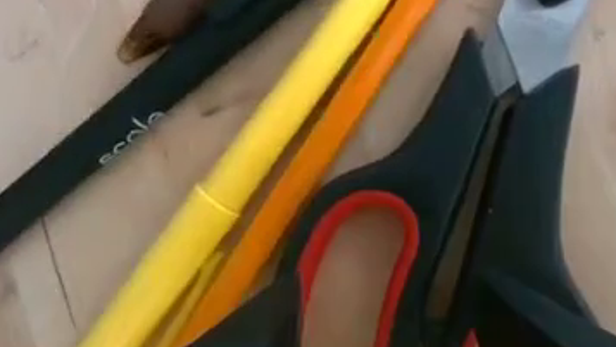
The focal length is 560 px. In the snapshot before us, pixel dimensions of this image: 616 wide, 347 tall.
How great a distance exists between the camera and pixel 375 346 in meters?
0.106

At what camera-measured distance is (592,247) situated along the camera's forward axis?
0.347 ft

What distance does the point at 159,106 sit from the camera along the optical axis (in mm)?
122

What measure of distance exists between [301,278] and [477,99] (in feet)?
0.161

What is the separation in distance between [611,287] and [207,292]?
84 mm

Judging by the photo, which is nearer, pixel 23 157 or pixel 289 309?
pixel 289 309

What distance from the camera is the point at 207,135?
0.407 feet

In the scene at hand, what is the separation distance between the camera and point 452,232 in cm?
10.7

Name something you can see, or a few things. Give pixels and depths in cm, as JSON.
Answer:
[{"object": "scissors", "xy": [387, 228], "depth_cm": 11.5}, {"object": "orange pencil", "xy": [378, 82], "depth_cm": 11.3}, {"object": "dark pen", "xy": [128, 142], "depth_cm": 12.4}, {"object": "yellow pen", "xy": [266, 142], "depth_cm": 11.5}]

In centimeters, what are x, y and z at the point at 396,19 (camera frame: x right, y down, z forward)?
(1.8, -3.0, 11.3)

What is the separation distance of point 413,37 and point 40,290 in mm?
103

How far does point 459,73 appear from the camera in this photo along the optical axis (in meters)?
0.109

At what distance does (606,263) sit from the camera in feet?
0.344

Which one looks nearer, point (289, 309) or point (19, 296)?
point (289, 309)

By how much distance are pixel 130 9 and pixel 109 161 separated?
0.110 ft

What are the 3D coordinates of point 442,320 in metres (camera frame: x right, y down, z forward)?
(0.026, 0.029, 0.106)

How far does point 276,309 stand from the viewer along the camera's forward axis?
0.086m

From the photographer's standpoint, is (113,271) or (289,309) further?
(113,271)
